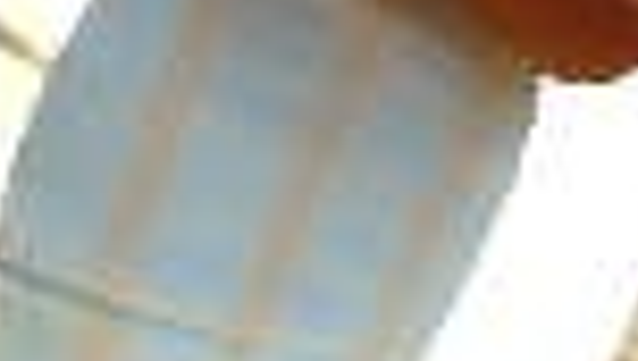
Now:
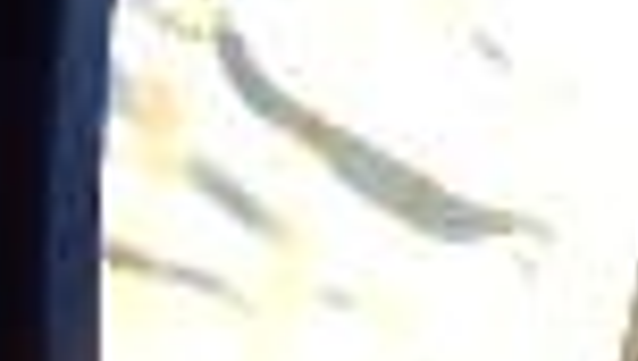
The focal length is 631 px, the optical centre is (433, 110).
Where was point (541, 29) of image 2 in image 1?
out of view
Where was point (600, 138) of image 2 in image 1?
hidden
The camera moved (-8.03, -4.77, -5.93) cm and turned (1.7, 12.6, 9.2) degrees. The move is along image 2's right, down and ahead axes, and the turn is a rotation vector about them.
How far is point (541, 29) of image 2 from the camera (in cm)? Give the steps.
Match in image 1: out of view, so can't triangulate
Estimated depth ≈ 35.7 cm
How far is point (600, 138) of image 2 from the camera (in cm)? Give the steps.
Match in image 1: hidden, so can't triangulate
Estimated depth ≈ 39.8 cm
